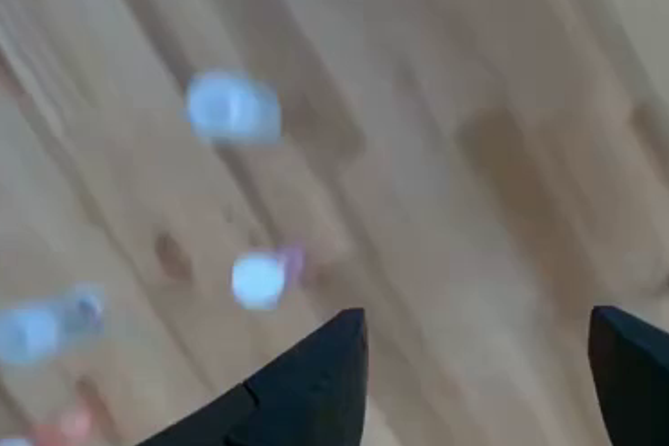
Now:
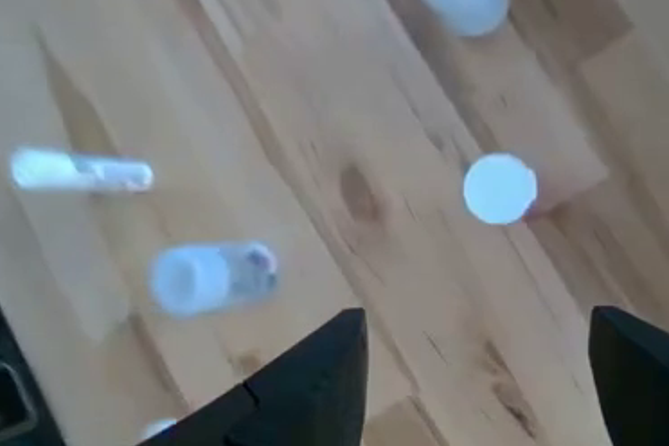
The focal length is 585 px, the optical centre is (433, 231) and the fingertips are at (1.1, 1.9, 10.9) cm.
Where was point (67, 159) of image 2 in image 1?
out of view
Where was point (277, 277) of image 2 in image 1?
[103, 320]
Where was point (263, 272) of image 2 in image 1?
[91, 316]
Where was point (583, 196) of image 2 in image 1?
[338, 266]
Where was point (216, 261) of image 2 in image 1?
[51, 306]
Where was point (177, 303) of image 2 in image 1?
[17, 338]
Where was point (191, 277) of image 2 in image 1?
[29, 318]
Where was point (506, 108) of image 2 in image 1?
[279, 195]
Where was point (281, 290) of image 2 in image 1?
[106, 330]
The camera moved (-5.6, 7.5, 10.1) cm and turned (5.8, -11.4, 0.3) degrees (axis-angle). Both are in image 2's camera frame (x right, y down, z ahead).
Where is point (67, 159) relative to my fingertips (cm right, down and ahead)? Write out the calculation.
In image 1: out of view, so can't triangulate
Depth ≈ 28.4 cm
Right of the camera ≈ -18.0 cm
Down from the camera ≈ -3.5 cm
From the fingertips = (right, down, depth) − fingertips = (-18.0, -3.5, 28.4) − (1.1, 1.9, 10.9) = (-19.1, -5.4, 17.5) cm
Would the fingertips close on that exact spot? no
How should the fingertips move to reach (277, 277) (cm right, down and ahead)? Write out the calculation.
In image 1: (103, 320)
Lens distortion: small
Without the rotation = (103, 320) rotated by (-5.8, 11.4, -0.3) degrees = (238, 373)
Shift in y = 373 − 277 = 96 px
Pixels from centre = 373 − 231 = 142 px
Depth = (focal length × move down − pixels from centre × move ahead) / shift = (585 × 7.5 − 142 × 10.1) / 96 = (4387.5 − 1434.2) / 96 = 2953.3 / 96 = 30.8 cm
Right of the camera = (x − centre x) × depth / focal length = (277 − 433) × 30.8 / 585 = -8.2 cm
Down from the camera = (y − centre y) × depth / focal length = (277 − 231) × 30.8 / 585 = 2.4 cm
From the fingertips = (right, down, depth) − fingertips = (-8.2, 2.4, 30.8) − (1.1, 1.9, 10.9) = (-9.3, 0.5, 19.9) cm
Would the fingertips close on that exact spot? no
